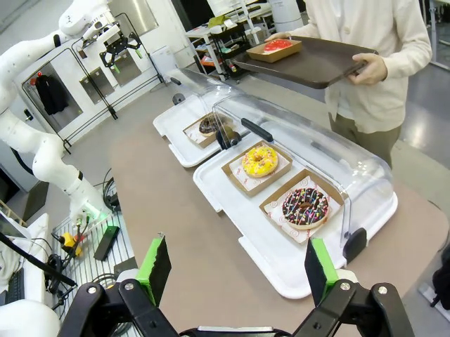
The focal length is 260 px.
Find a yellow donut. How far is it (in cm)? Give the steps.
Pixel: (260, 161)
Edges: (243, 167), (277, 155)
Apparent size = √((277 − 243)² + (167 − 155)²) = 36 px
Real size ≈ 9.1 cm
Distance = focal length × real size ÷ apparent size = 260 × 9.1 ÷ 36 = 65.7 cm
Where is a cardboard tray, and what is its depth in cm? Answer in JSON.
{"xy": [226, 168], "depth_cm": 67.2}
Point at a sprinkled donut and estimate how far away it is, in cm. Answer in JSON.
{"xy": [305, 207], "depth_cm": 48.8}
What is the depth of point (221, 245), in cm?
54.6
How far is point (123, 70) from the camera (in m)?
3.695
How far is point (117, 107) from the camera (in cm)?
394.1
